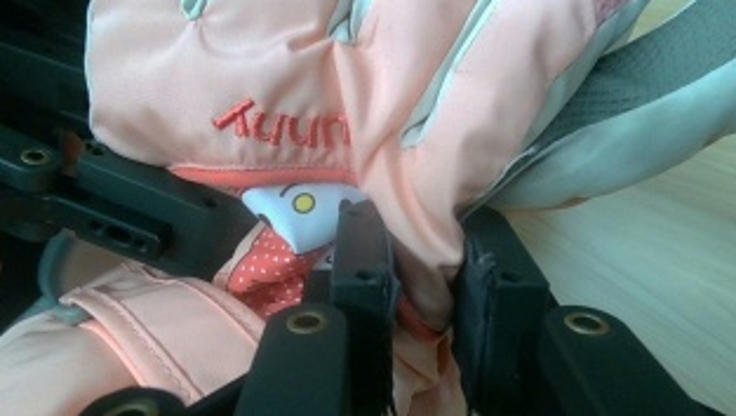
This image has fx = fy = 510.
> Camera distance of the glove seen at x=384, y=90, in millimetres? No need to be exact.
89
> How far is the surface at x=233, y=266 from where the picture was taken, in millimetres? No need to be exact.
99
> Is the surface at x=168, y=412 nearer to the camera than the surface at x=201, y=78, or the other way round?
surface at x=168, y=412
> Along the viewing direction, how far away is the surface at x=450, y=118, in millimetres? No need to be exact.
85
